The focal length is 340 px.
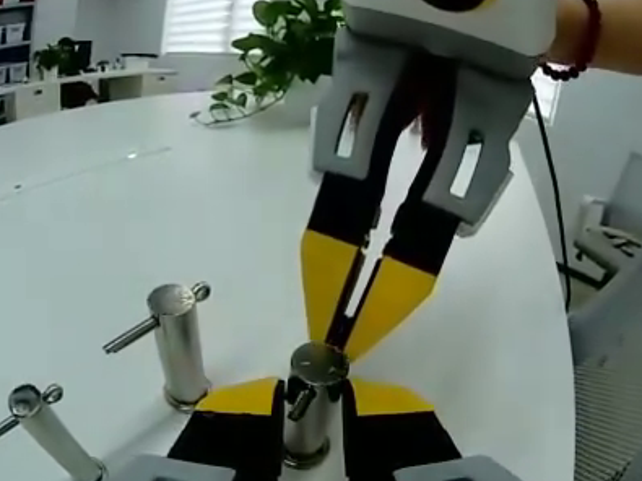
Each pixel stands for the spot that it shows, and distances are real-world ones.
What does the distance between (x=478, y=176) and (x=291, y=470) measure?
0.487 feet

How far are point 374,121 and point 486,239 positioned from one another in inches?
11.73

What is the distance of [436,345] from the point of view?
0.21 m

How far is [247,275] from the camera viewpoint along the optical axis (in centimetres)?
24.9

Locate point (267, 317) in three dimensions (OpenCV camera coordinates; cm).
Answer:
(-3.4, 4.9, 21.4)

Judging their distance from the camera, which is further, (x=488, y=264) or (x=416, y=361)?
(x=488, y=264)

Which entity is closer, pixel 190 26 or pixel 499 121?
pixel 499 121

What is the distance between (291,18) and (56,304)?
770 mm

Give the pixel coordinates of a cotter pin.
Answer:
(10, 420)

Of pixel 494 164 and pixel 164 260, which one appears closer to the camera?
pixel 494 164

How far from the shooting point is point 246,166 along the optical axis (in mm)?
465

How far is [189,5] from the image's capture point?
3066 mm

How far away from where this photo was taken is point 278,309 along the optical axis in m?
0.22

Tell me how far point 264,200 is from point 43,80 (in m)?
3.36

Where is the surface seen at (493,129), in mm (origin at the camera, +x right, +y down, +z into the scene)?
(69, -44, 119)

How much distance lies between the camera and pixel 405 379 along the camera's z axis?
0.601ft

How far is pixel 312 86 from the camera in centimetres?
73.1

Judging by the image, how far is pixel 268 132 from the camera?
669 millimetres
